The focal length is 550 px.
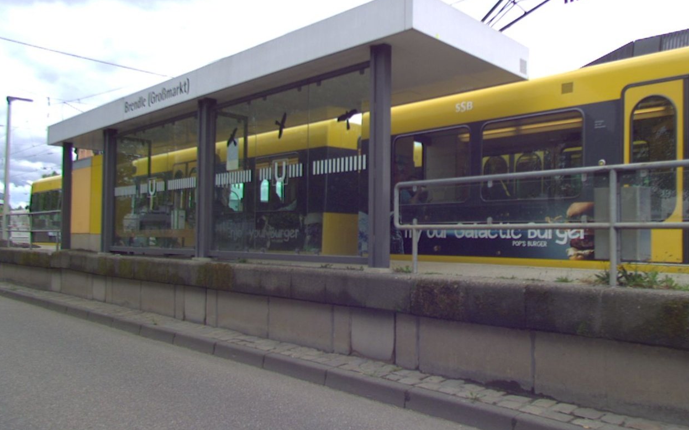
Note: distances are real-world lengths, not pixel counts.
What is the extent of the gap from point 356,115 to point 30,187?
18853 mm

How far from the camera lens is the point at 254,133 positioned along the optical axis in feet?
35.7

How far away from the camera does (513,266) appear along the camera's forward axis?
6.76 meters

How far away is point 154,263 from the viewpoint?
348 inches

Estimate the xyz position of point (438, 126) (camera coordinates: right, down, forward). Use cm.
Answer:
(140, -127, 807)

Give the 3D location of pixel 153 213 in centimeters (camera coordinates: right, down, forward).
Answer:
(-352, -2, 1063)

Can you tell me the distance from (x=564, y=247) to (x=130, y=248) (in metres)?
7.35

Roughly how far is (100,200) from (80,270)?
138cm

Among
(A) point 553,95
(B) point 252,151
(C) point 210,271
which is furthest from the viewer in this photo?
(B) point 252,151

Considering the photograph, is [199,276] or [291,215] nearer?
[199,276]

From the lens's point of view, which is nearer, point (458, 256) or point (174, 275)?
point (458, 256)

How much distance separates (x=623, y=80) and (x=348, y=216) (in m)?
5.38

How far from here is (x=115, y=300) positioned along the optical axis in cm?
1008

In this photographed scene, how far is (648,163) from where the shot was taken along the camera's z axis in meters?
3.77

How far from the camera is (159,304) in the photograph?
29.2 ft

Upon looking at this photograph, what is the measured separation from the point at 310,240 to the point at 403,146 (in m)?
2.46

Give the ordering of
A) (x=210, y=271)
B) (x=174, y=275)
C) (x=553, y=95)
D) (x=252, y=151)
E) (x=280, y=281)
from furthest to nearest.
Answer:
(x=252, y=151)
(x=174, y=275)
(x=210, y=271)
(x=553, y=95)
(x=280, y=281)

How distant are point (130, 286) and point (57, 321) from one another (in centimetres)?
136

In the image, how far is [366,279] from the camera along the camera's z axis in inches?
214

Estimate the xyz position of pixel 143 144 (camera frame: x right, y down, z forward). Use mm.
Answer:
(-3931, -1344, 11317)

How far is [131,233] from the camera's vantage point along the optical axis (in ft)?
34.0

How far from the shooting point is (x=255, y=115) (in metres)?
9.28

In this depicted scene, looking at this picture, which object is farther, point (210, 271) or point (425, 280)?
point (210, 271)
